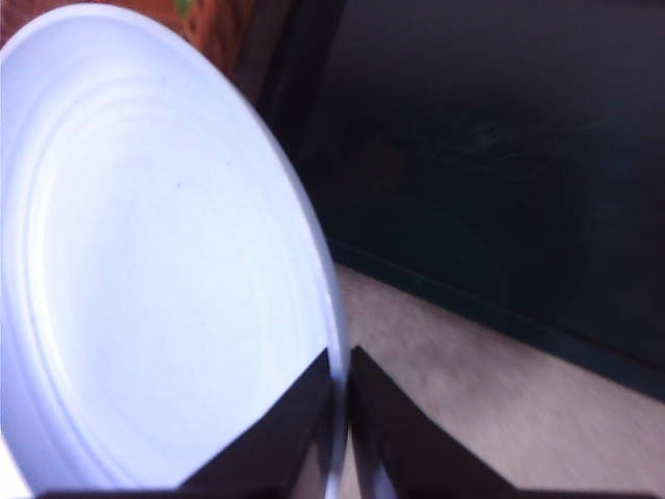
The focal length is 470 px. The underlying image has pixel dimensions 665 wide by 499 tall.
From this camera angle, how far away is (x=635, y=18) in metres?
0.20

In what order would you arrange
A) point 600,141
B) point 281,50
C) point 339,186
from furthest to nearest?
point 281,50 → point 339,186 → point 600,141

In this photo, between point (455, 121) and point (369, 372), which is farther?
point (455, 121)

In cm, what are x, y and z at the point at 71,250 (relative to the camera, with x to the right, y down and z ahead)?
(-11.5, 0.1, 20.2)

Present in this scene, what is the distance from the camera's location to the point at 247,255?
0.498ft

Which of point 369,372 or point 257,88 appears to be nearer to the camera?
point 369,372

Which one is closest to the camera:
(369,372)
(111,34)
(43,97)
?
(369,372)

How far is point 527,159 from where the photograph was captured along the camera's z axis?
0.21 metres

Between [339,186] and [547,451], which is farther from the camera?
[339,186]

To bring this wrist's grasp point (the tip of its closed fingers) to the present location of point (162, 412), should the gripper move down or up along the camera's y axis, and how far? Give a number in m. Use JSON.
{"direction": "down", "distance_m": 0.034}

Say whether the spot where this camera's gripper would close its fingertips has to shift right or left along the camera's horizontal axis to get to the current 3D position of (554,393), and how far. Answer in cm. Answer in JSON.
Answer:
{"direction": "right", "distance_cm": 8.9}

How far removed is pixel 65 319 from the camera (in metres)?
0.21

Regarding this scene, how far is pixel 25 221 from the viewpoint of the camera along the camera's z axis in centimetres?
20.9

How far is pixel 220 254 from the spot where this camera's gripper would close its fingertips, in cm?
6.1

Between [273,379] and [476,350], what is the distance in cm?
10.6

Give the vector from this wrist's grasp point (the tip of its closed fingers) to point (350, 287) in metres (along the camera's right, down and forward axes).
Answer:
(0.004, -0.009, 0.125)

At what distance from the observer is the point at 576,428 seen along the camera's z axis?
193 mm

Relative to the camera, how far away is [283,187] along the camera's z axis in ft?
0.38

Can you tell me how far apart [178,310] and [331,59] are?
170 mm

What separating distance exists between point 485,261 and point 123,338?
16.0 centimetres

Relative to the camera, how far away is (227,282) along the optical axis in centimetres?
15.9

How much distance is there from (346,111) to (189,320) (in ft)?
0.48

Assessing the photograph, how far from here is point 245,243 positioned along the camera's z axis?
15.2cm

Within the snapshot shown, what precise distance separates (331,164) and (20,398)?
18.6cm

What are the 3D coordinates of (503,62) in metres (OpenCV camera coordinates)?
(0.077, -0.087, 0.222)

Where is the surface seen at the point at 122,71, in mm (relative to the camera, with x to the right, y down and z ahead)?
(-74, -60, 159)

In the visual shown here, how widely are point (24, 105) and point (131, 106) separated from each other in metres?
0.05
